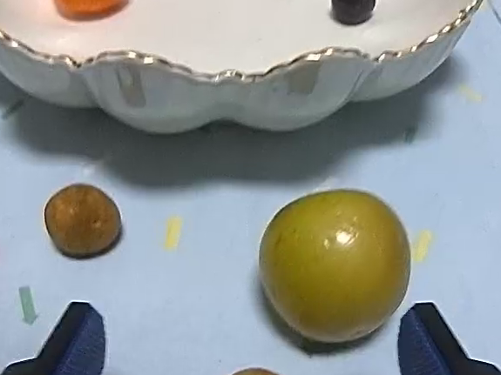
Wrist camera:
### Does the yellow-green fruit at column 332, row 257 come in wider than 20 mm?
Yes.

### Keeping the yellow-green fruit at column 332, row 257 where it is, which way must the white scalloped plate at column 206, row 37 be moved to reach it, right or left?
Right.

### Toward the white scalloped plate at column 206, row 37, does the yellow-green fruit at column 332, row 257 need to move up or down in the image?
Up.

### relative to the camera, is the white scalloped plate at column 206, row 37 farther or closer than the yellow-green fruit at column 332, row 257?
Farther.

